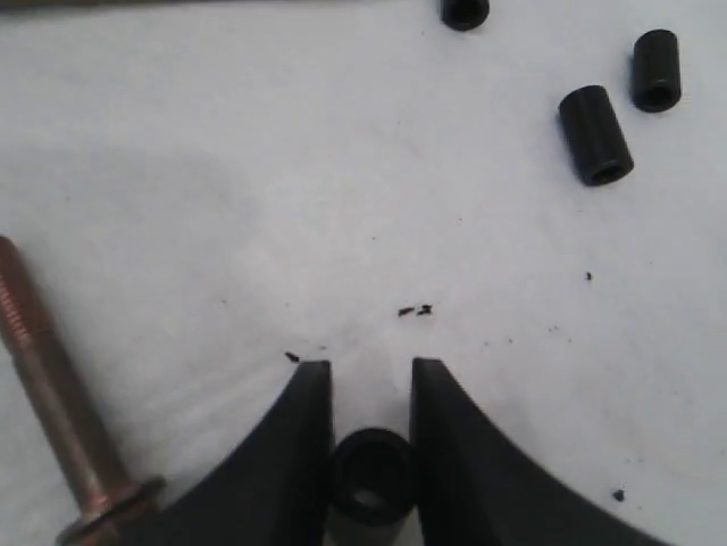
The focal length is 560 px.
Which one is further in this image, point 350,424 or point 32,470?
point 350,424

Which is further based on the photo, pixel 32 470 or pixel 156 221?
pixel 156 221

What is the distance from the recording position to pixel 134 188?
0.15 m

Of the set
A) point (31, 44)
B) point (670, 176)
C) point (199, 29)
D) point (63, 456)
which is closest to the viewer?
point (63, 456)

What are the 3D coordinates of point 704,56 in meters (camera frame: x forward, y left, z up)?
(0.289, -0.174, 0.098)

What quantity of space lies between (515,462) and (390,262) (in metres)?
0.10

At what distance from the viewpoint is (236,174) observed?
0.551 feet

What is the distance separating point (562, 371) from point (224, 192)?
11.8cm

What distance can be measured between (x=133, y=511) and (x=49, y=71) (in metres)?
0.12

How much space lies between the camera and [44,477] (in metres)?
0.12

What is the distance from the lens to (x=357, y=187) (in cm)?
18.1

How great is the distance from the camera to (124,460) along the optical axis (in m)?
0.13

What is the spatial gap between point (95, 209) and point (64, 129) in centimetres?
2.6

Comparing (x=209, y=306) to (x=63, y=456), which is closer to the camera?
(x=63, y=456)

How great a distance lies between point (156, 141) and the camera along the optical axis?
164 millimetres

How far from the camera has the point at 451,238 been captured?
185mm

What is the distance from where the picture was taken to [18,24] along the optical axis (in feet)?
0.54

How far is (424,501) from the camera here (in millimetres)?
102

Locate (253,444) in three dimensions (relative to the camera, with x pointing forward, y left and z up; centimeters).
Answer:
(8.3, 1.6, -2.9)

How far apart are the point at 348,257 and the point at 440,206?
0.04 metres

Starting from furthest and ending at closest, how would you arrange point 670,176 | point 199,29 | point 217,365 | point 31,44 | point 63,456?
point 670,176
point 199,29
point 31,44
point 217,365
point 63,456

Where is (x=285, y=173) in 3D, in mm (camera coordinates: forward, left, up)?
(174, 24, 23)

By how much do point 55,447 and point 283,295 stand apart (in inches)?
2.51
